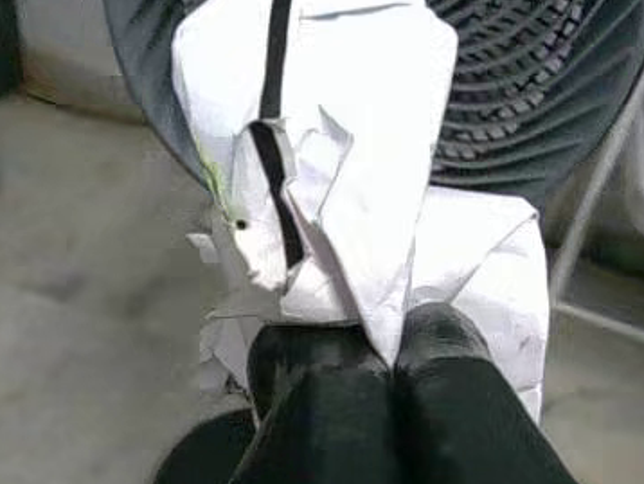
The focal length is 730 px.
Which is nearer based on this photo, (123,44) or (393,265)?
(393,265)

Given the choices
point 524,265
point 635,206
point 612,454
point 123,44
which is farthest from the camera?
point 612,454

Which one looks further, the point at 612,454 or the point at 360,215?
the point at 612,454

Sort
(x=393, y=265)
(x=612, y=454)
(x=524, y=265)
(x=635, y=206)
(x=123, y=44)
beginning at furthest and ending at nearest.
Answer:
(x=612, y=454)
(x=635, y=206)
(x=123, y=44)
(x=524, y=265)
(x=393, y=265)

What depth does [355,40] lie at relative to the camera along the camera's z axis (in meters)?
0.092

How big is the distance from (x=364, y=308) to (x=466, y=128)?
31.6 centimetres

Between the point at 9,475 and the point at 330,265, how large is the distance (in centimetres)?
87.3

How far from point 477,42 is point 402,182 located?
0.296m

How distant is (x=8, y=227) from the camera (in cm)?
109.2

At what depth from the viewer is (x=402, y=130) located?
8.6 cm

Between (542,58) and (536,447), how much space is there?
0.326 metres

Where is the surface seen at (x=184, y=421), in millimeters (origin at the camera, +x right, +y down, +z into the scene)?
(-175, 228, 897)

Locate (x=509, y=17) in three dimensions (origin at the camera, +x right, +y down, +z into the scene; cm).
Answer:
(8.8, -10.5, 35.0)

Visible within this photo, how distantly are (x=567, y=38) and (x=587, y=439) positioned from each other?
0.741 m

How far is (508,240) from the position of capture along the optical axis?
11.3 centimetres

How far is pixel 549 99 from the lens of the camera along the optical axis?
36.7 cm

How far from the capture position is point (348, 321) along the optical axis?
0.077m

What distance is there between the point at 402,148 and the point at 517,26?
0.295 metres

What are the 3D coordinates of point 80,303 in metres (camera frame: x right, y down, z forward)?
(-0.341, 0.087, 1.007)

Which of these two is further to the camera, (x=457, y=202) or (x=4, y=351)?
(x=4, y=351)

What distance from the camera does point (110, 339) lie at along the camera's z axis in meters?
0.971

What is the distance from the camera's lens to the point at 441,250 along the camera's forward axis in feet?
0.346

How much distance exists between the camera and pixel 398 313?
3.13 inches
